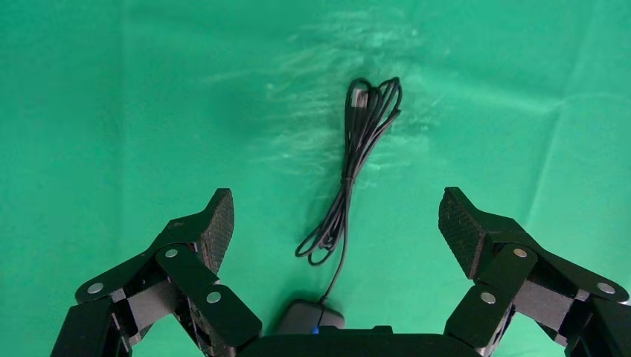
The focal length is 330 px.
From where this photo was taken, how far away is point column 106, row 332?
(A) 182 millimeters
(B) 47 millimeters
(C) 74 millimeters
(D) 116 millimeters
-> (C) 74 millimeters
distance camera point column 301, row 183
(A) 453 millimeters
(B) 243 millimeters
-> (B) 243 millimeters
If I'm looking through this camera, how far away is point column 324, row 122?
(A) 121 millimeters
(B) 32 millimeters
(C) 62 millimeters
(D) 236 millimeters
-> (D) 236 millimeters
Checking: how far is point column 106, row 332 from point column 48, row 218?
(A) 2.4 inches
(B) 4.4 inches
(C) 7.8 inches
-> (C) 7.8 inches
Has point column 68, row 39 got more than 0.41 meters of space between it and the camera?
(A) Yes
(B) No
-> (B) No
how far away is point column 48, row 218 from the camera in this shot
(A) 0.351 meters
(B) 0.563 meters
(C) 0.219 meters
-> (C) 0.219 meters
